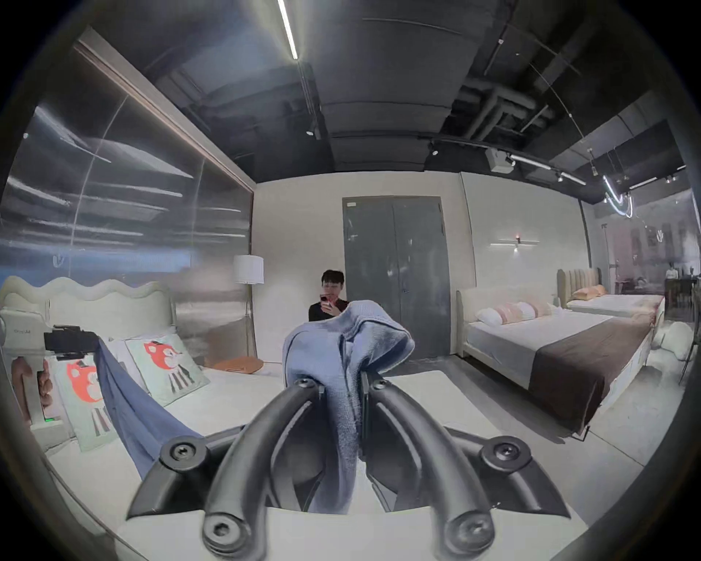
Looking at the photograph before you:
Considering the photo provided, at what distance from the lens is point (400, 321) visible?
8.945 ft

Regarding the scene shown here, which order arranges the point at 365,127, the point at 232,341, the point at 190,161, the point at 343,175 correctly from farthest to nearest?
the point at 343,175, the point at 232,341, the point at 365,127, the point at 190,161

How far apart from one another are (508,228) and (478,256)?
0.83 meters

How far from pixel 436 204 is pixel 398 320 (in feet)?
5.75

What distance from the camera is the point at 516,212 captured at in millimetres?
2650

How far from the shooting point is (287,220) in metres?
2.81

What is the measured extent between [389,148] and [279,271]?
7.256 feet

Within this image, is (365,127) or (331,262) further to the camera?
(331,262)

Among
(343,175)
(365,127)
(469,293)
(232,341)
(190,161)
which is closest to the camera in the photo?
(190,161)

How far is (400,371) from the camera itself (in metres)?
2.41

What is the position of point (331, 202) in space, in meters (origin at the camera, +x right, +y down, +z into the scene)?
(-0.267, -1.120, 2.796)

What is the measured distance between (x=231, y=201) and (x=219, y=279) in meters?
1.06

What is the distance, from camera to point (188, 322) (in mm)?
1487

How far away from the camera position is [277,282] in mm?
2767

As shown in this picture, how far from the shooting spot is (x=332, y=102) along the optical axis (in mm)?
1472

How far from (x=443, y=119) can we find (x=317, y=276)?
2.48m

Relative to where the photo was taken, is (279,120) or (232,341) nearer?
(232,341)

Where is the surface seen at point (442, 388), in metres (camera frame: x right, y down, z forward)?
(0.478, 0.554, 0.921)

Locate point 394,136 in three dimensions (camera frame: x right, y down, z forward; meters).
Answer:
(0.510, -1.688, 2.000)

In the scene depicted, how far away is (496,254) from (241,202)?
3834 mm

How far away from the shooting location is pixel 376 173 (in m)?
2.78

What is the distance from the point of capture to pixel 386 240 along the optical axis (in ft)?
9.04

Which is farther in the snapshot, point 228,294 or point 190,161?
point 228,294
